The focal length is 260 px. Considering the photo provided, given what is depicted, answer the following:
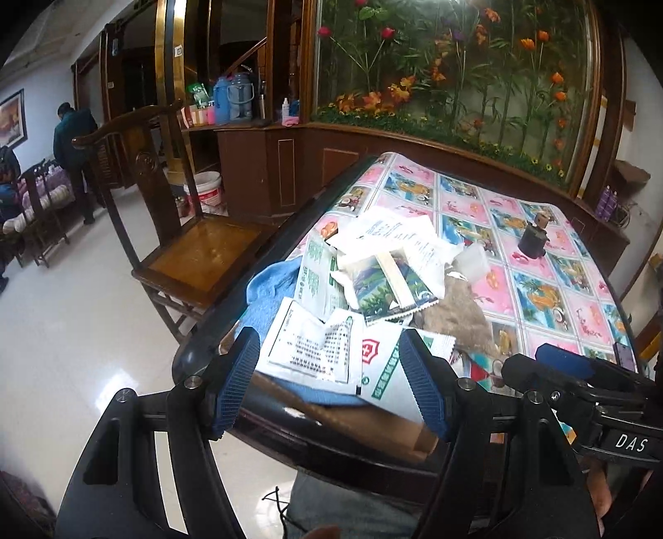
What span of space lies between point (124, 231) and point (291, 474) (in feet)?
3.213

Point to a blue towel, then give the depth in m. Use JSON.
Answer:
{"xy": [269, 290], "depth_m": 0.249}

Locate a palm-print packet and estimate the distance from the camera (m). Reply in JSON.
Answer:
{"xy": [385, 290], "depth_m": 0.228}

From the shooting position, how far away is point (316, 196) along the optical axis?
555mm

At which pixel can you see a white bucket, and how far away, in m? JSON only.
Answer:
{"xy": [207, 191], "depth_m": 1.770}

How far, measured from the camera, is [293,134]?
58.33 inches

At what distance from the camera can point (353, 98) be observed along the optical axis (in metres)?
1.295

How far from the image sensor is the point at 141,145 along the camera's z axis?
23.64 inches

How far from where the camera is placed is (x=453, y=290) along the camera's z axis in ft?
0.850

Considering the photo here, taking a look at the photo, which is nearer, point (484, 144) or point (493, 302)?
point (493, 302)

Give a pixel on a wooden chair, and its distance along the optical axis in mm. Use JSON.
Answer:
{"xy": [166, 216], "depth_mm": 785}

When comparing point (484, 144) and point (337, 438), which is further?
point (484, 144)

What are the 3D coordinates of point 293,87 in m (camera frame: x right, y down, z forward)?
(-0.234, -1.253, 1.394)

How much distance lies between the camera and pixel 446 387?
0.073 m

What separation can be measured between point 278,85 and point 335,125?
20.30 inches

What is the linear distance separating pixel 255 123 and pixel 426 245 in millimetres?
1584

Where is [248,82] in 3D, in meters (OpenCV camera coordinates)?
(-0.531, -1.274, 1.309)

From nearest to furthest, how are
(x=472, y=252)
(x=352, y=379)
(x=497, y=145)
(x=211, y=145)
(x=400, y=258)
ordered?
(x=352, y=379) < (x=400, y=258) < (x=472, y=252) < (x=497, y=145) < (x=211, y=145)

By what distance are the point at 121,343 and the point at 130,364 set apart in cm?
16.8

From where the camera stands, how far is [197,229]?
92.8 centimetres

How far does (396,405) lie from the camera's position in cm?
16.6
